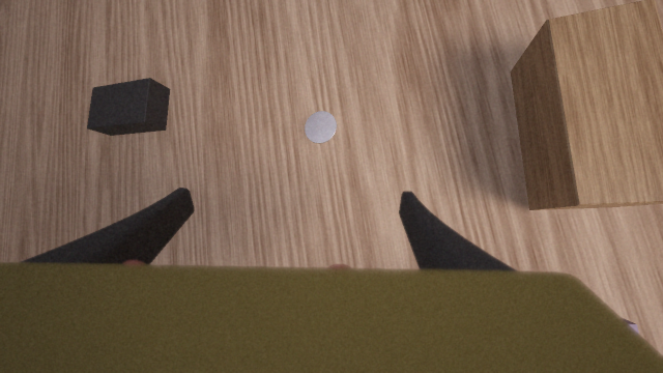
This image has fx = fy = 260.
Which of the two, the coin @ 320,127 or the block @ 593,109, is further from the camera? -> The coin
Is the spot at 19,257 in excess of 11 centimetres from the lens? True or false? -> True
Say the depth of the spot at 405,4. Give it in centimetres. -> 19.6 centimetres
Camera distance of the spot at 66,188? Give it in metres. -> 0.270 metres
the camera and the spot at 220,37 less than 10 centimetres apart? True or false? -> False
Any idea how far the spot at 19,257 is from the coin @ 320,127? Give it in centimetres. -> 35.1 centimetres
